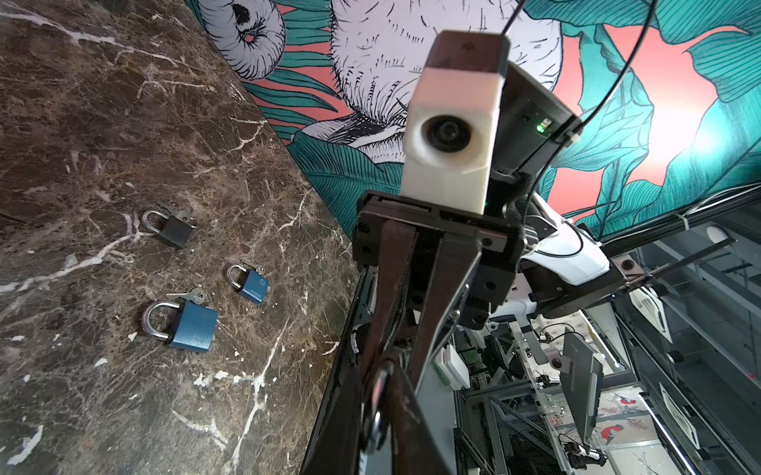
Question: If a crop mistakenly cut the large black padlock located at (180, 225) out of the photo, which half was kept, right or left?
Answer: Right.

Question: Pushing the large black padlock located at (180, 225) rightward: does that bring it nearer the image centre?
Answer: Yes.

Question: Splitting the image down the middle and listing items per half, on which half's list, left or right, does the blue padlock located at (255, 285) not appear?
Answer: Right.

